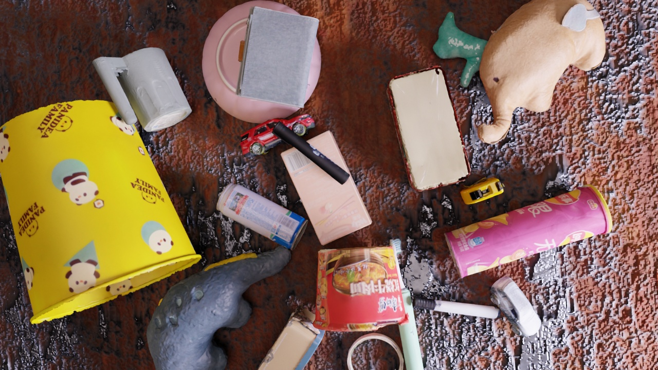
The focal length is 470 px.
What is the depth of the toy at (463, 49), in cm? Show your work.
Opposite edges: (437, 33), (479, 67)
Actual size across the view ≈ 7.8 cm
Size in pixels = √((479 - 437)² + (67 - 33)²) = 54 px
Depth = focal length · actual size / size in pixels = 470 · 7.8 / 54 = 67.9 cm
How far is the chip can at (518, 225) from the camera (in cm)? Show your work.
Opposite edges: (450, 253), (607, 205)
Actual size across the view ≈ 23.2 cm
Size in pixels = √((607 - 450)² + (253 - 205)²) = 164 px
Depth = focal length · actual size / size in pixels = 470 · 23.2 / 164 = 66.5 cm
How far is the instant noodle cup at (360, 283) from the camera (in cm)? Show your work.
Opposite edges: (316, 286), (403, 286)
Actual size across the view ≈ 12.5 cm
Size in pixels = 403 - 316 = 87 px
Depth = focal length · actual size / size in pixels = 470 · 12.5 / 87 = 67.5 cm
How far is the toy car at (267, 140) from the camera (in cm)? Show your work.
Opposite edges: (241, 149), (311, 116)
Actual size across the view ≈ 11.8 cm
Size in pixels = √((311 - 241)² + (149 - 116)²) = 77 px
Depth = focal length · actual size / size in pixels = 470 · 11.8 / 77 = 72.0 cm
